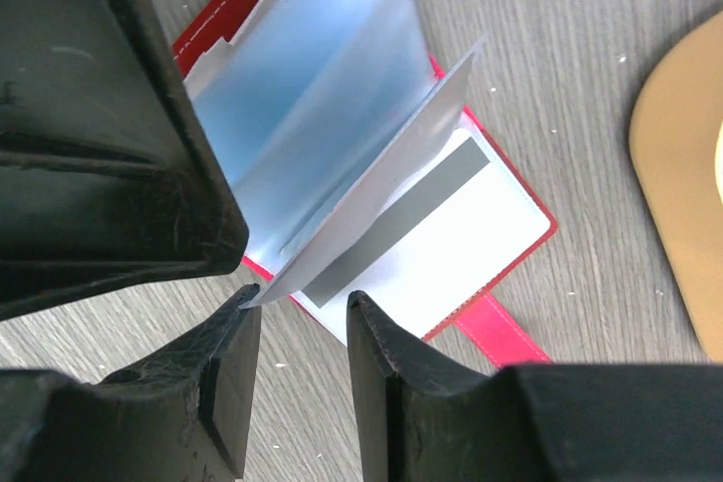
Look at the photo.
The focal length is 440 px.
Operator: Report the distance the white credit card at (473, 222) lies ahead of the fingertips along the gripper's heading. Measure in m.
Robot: 0.045m.
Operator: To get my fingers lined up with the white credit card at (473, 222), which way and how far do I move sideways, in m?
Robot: Right: 0.073m.
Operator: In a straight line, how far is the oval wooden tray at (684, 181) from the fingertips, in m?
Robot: 0.143m.
